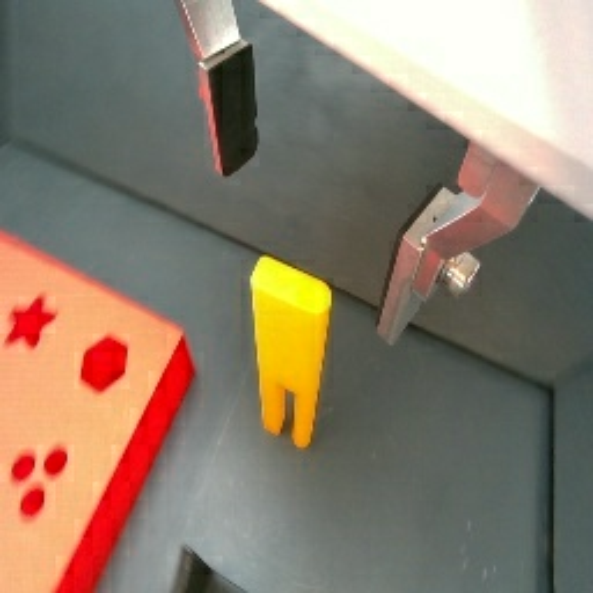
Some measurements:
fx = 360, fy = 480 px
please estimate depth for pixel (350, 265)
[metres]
About 0.345 m.
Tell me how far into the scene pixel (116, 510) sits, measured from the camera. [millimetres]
249 mm.
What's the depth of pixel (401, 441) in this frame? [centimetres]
Depth: 29.5 cm.
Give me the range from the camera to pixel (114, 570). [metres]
About 0.250 m.
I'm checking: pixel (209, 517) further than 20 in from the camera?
No.
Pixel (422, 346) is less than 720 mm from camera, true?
Yes.
